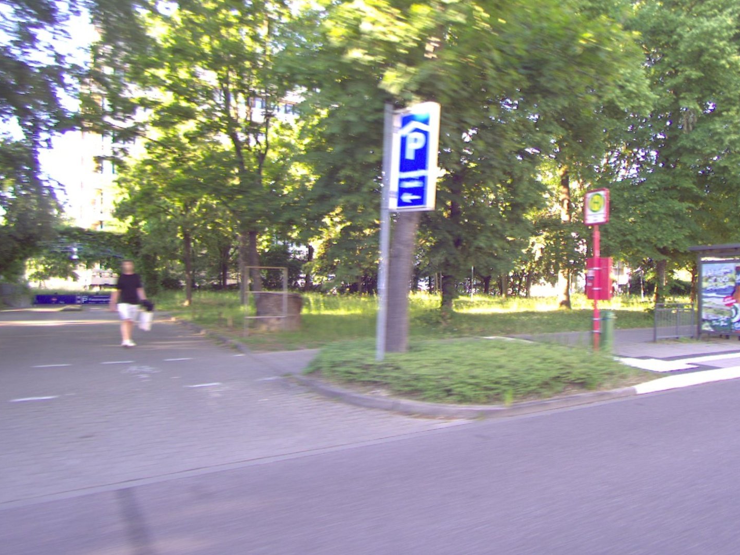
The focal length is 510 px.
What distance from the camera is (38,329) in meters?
13.2

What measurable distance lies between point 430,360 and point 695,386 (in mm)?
4201

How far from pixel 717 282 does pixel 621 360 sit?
7010 mm

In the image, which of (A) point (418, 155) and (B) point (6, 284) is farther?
(B) point (6, 284)

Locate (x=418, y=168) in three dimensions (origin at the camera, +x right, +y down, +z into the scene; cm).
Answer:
(62, -133, 649)

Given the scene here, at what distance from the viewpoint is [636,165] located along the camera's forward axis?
62.7ft

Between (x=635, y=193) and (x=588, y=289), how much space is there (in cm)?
1095

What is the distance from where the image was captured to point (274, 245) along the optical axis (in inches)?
1838

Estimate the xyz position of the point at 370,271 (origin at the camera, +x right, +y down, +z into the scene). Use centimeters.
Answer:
(0, -51, 4456)

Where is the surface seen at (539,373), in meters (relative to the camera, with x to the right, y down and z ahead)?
(2.34, 1.27, 6.96)

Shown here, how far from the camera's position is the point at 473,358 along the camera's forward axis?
6980mm

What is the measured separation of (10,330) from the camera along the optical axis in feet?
42.5

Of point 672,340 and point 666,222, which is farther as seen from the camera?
point 666,222

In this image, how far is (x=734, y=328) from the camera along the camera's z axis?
41.4ft

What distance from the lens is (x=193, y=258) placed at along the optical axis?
37.1m

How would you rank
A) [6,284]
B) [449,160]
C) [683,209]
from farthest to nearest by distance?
[6,284] → [683,209] → [449,160]

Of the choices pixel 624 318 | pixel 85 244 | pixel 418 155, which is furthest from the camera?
pixel 85 244

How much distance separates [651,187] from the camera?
18534 mm

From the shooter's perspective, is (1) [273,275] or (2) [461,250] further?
(1) [273,275]

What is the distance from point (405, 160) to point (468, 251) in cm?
821

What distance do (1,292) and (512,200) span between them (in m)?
31.5

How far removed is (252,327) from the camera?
12582 millimetres

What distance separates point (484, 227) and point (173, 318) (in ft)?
34.8
